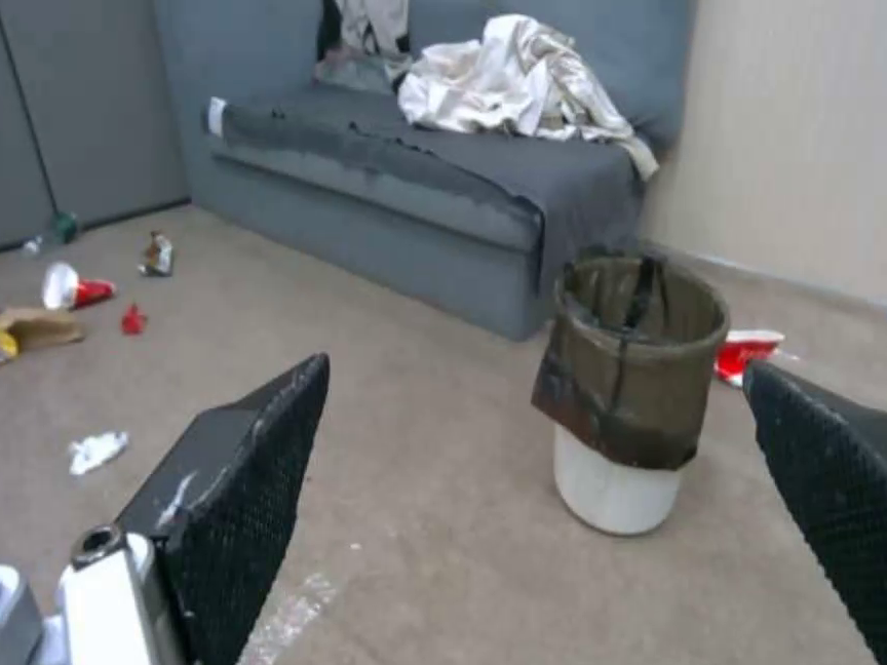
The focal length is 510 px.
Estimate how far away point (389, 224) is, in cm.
124.1
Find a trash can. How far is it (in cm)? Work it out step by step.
Location: (624, 376)
Endpoints: (539, 369), (705, 412)
Size in pixels = √((705 − 539)² + (412 − 369)²) = 171 px
Real size ≈ 22.4 cm
Distance from the camera = focal length × real size / size in pixels = 510 × 22.4 / 171 = 66.8 cm
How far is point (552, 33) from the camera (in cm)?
135.6
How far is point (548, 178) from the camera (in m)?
1.033
